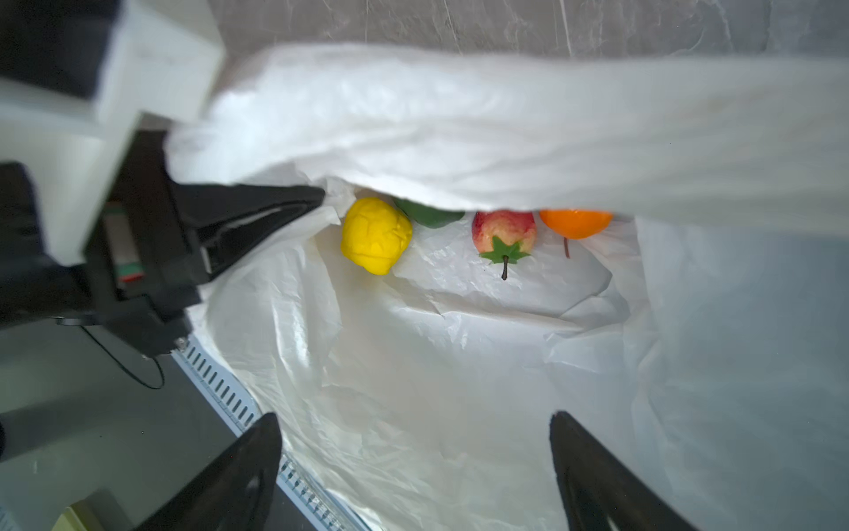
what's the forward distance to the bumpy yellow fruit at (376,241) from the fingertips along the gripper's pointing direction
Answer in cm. That'd be 19.5 centimetres.
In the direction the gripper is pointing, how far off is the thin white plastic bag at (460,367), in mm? About 166 millimetres along the axis.
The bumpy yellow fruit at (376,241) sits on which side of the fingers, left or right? left
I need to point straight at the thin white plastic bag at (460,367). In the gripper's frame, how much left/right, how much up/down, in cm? Go 4.3 centimetres to the right and 14.0 centimetres down.
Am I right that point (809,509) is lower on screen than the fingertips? Yes.
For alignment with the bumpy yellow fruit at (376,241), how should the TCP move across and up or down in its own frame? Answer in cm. The sideways and vertical offset from the gripper's axis to the bumpy yellow fruit at (376,241) is 3.9 centimetres to the left and 2.2 centimetres down.
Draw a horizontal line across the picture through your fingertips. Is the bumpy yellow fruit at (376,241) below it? No.
